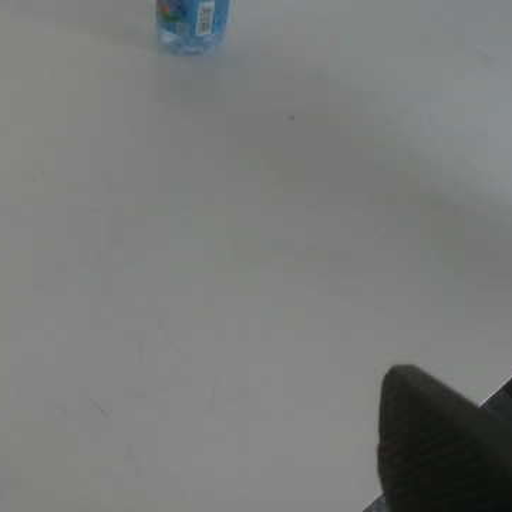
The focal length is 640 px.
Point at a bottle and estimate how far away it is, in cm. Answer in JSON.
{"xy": [179, 27], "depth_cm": 54.2}
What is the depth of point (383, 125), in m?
0.535
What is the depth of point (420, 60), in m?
0.586
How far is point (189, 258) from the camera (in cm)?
45.3
